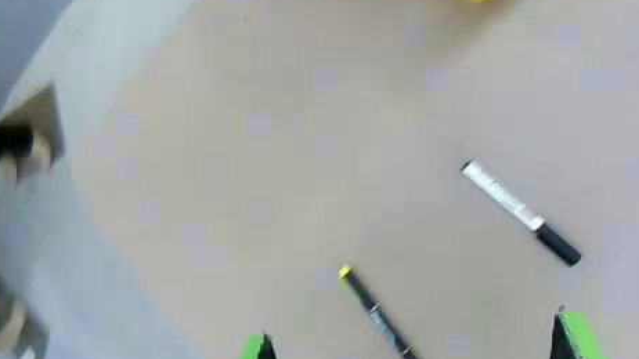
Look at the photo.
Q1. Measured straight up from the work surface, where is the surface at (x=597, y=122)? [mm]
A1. approximately 0 millimetres

